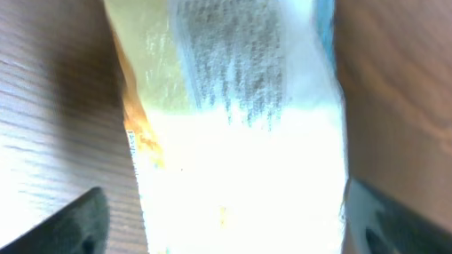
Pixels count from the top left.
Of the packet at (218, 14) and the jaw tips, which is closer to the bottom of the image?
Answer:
The jaw tips are closer to the bottom edge than the packet at (218, 14).
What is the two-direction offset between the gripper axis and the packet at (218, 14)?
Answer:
It's 0.1 centimetres left and 5.7 centimetres up in the gripper's frame.
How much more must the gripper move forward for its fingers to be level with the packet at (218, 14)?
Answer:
The packet at (218, 14) is 3.8 centimetres ahead.
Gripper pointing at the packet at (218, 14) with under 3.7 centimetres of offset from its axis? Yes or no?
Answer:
No.
